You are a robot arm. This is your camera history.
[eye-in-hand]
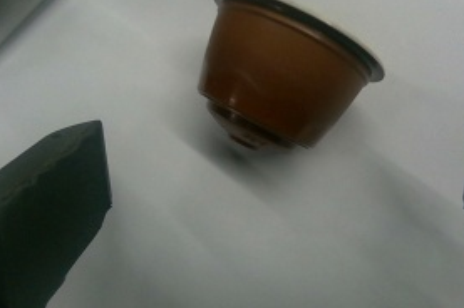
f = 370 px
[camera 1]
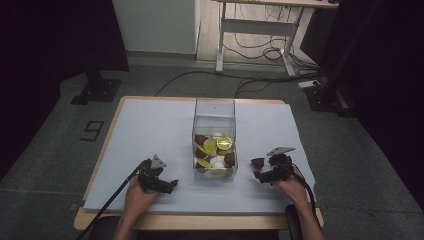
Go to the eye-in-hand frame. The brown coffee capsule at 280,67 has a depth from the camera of 9cm.
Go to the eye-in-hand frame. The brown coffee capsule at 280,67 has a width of 4cm.
